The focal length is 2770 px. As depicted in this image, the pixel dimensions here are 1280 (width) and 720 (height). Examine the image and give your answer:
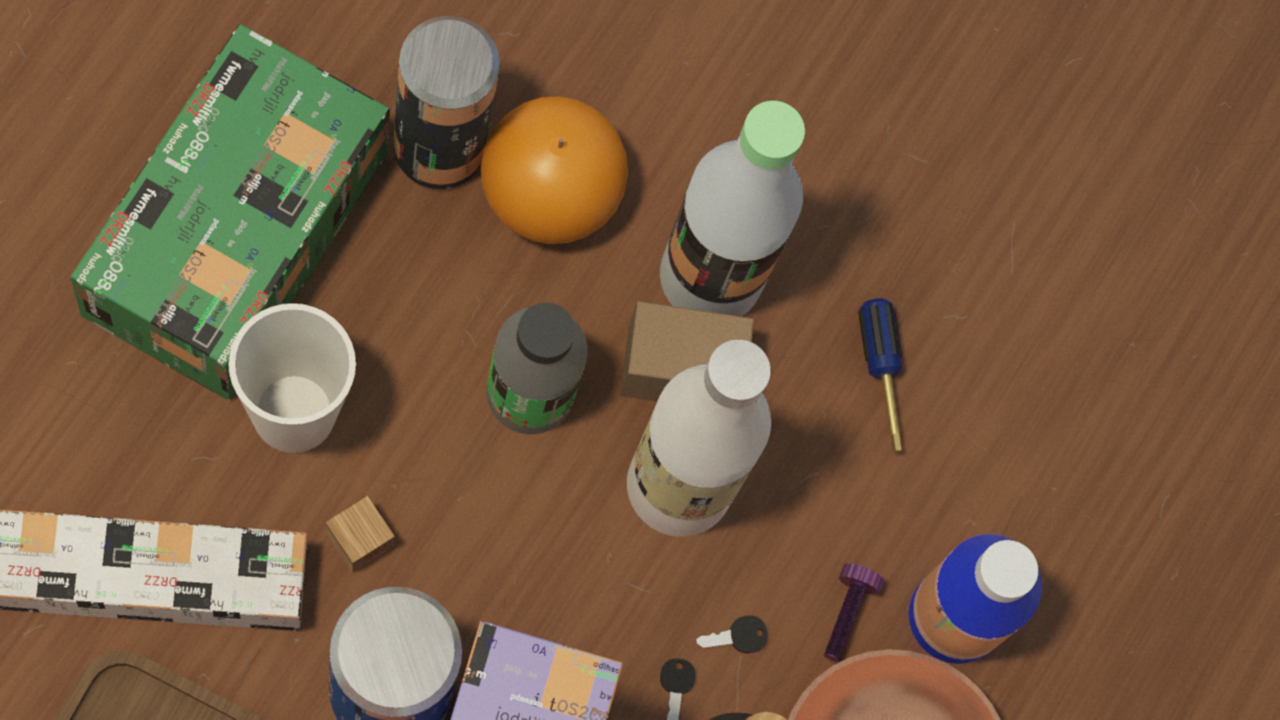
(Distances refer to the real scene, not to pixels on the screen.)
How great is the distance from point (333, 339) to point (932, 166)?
38.2 cm

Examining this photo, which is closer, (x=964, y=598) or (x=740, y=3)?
(x=964, y=598)

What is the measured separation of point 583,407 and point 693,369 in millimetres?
155

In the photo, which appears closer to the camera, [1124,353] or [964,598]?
[964,598]

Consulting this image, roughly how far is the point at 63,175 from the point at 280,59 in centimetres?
14.8

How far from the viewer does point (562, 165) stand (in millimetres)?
1521

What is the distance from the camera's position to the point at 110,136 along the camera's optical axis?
1.57m

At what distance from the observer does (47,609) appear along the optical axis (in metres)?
1.48

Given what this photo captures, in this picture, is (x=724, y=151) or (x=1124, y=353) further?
(x=1124, y=353)

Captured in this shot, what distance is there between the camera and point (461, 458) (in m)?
1.54

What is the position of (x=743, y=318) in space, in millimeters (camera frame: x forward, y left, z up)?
(1536, -57, 23)

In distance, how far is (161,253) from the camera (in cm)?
148.4

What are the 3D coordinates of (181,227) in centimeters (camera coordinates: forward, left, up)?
(148.9, 24.6, 7.1)

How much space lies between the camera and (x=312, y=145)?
4.956 ft

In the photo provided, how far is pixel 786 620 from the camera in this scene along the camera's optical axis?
1.54 metres

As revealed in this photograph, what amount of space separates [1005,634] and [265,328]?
1.391ft

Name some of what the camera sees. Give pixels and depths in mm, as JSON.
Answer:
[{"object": "bottle", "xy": [702, 441], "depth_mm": 1392}, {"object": "box", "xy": [673, 344], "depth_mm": 1528}]

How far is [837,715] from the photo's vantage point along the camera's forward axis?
151.9 centimetres
